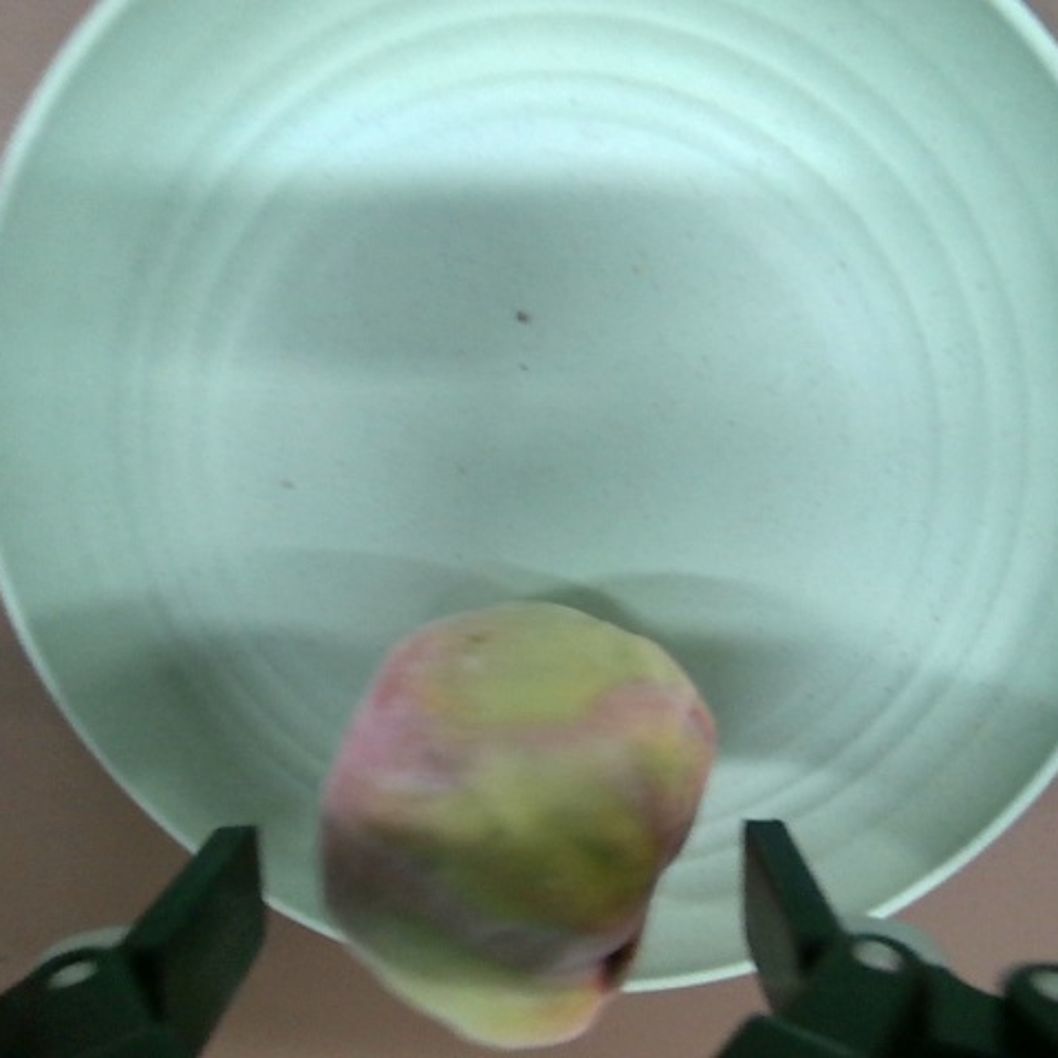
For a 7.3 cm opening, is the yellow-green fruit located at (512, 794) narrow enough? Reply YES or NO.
YES.
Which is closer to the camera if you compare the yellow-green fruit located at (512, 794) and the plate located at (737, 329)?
yellow-green fruit
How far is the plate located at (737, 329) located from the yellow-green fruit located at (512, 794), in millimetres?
96
